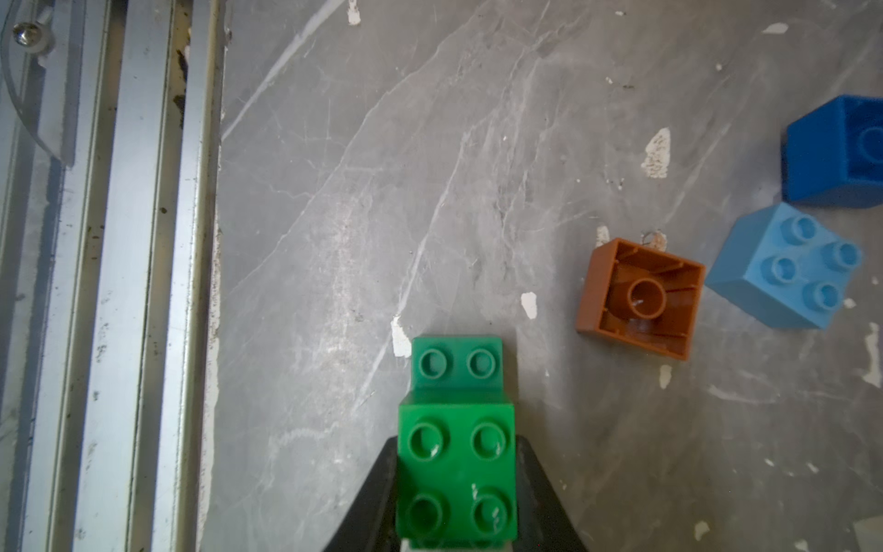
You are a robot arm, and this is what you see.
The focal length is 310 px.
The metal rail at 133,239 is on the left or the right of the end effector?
left
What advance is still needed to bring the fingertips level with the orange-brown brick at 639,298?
3.5 cm
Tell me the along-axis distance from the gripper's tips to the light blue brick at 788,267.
3.9 cm
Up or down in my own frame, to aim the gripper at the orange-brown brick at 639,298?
up
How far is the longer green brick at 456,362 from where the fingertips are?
2.6 cm
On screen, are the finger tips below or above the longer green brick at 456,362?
below
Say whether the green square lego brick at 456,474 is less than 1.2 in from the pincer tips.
yes
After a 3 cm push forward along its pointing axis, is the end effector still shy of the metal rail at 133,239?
yes
